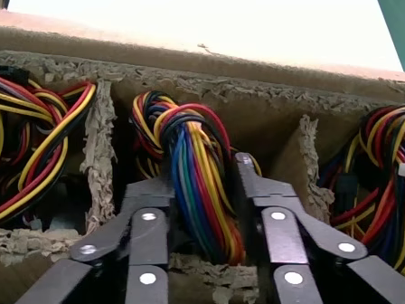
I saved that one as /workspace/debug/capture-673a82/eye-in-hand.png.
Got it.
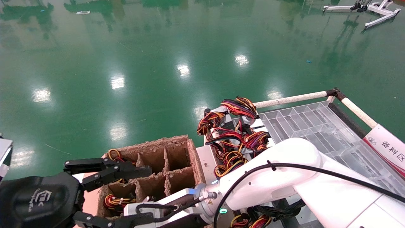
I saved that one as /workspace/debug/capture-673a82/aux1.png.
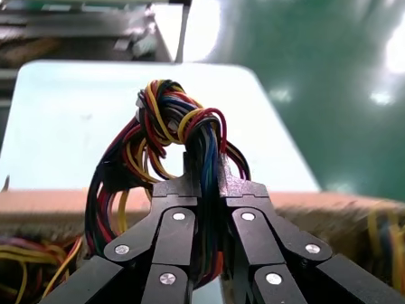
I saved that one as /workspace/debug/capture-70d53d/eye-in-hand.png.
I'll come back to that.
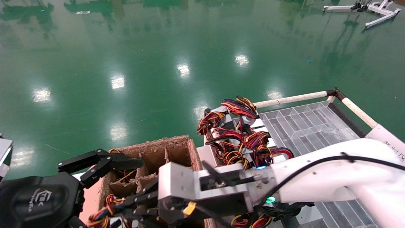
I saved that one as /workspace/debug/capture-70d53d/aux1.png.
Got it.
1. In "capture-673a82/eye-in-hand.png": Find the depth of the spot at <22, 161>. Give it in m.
0.184
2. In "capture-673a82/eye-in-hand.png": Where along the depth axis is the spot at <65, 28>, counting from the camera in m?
0.177
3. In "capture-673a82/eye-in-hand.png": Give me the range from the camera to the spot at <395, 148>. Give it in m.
0.168
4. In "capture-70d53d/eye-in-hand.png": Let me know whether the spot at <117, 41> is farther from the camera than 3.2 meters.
No.
